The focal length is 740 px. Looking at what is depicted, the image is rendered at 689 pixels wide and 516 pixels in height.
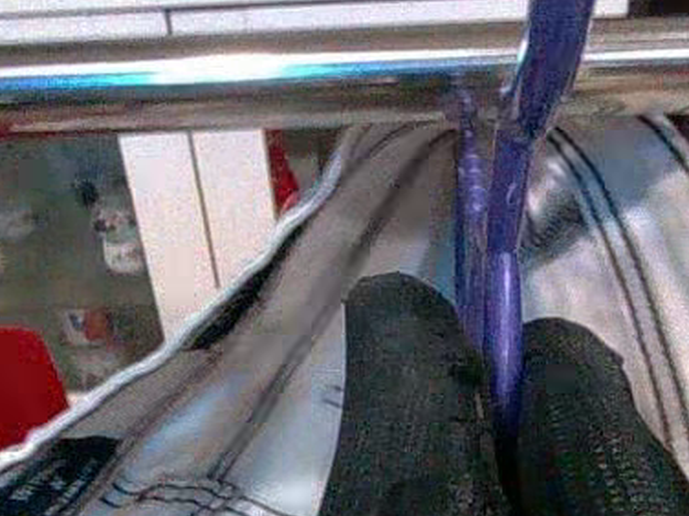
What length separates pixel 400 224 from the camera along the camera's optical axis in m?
0.157

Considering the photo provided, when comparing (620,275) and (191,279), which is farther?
(191,279)

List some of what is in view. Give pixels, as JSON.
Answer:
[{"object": "purple hanger", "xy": [524, 112]}]

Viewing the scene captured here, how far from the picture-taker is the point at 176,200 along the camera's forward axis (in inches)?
27.43

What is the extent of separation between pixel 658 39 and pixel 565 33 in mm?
84

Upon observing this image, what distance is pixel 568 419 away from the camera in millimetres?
67

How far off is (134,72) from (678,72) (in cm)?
10.8

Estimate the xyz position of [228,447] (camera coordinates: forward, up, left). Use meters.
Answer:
(0.140, -0.035, 0.021)

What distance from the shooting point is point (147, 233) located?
2.355 ft

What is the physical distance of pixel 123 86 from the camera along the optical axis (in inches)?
6.05

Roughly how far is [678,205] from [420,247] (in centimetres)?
5.2

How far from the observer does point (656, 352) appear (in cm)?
12.0

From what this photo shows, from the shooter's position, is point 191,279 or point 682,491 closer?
point 682,491

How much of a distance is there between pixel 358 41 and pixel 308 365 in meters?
0.065

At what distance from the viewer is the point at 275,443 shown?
14.0cm

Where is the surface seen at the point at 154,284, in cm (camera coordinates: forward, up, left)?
(74.1, -2.6, 18.1)

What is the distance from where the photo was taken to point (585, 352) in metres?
0.078
